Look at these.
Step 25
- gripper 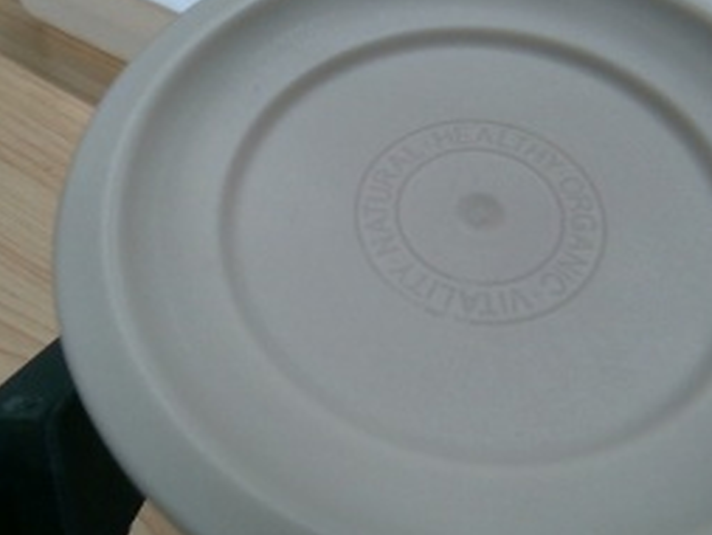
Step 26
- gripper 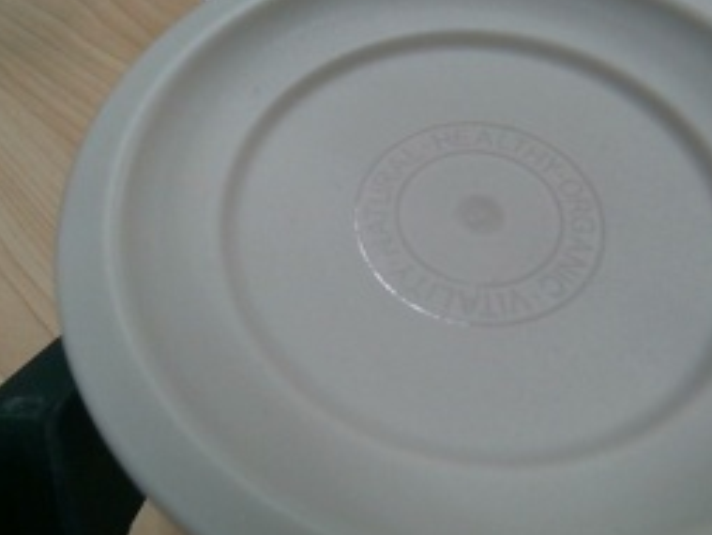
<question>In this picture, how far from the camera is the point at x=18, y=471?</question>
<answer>~2.7 inches.</answer>
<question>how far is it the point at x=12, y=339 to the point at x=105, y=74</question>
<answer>~5.4 inches.</answer>
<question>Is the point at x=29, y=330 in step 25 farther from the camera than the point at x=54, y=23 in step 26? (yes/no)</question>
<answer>No.</answer>
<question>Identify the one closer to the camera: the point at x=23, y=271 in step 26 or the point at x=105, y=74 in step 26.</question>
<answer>The point at x=23, y=271 in step 26.</answer>
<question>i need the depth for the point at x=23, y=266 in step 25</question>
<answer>~8.2 inches.</answer>
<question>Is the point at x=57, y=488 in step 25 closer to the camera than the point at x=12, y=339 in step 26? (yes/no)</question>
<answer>Yes.</answer>
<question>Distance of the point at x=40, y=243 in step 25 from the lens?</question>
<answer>~8.4 inches.</answer>
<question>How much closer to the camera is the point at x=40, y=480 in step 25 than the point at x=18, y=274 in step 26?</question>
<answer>5.5 inches.</answer>
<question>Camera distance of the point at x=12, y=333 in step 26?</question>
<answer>~7.7 inches.</answer>
